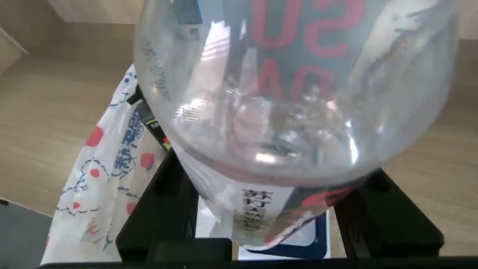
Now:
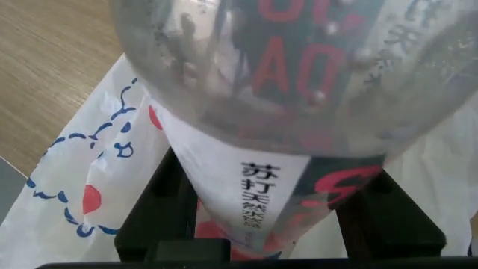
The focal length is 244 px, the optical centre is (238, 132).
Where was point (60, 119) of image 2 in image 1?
[61, 188]
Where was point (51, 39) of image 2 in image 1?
[45, 144]
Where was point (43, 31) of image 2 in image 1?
[39, 141]
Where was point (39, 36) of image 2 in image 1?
[38, 145]
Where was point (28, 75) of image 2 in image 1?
[38, 169]
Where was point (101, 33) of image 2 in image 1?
[72, 134]
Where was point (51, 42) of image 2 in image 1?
[45, 146]
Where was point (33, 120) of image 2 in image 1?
[47, 192]
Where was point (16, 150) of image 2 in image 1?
[43, 209]
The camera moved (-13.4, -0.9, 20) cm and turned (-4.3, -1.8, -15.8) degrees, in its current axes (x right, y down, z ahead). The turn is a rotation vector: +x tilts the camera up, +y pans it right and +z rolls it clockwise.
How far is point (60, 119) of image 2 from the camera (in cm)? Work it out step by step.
Same point in image 1: (61, 188)
Lens distortion: small
Corrected for the turn = (61, 188) rotated by (4.3, 1.8, 15.8) degrees = (68, 121)
Parallax in x = 68 − 60 = 8 px, too small to triangulate
Depth ≈ 20.2 cm
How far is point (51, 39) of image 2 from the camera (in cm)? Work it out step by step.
Same point in image 1: (45, 144)
Lens distortion: small
Corrected for the turn = (45, 144) rotated by (4.3, 1.8, 15.8) degrees = (62, 75)
Parallax in y = 75 − 39 = 36 px
Pixels from centre = 75 − 132 = -57 px
Depth = (focal length × move down − pixels from centre × move ahead) ÷ parallax = (244 × (-0.9) − (-57) × 20) ÷ 36 = (-219.6 − (-1140)) ÷ 36 = 920.4 ÷ 36 = 25.6 cm
